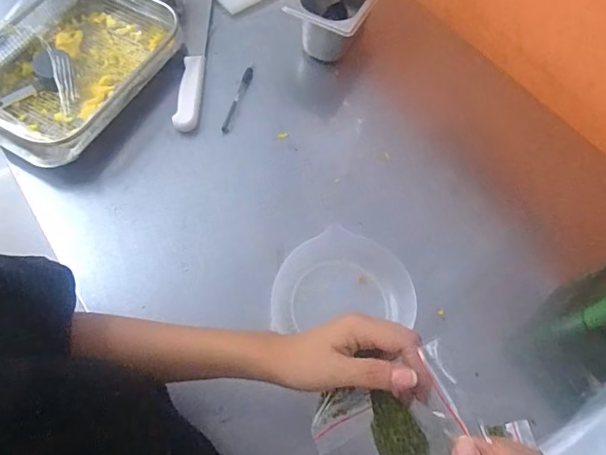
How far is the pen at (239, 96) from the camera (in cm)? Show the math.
Opposite edges: (252, 66), (224, 133)
Actual size parallel to the image plane ≈ 10.9 cm
Size in pixels = √((252 - 224)² + (133 - 66)²) = 73 px
Focal length ≈ 470 px
Depth = focal length · actual size / size in pixels = 470 · 10.9 / 73 = 70.2 cm
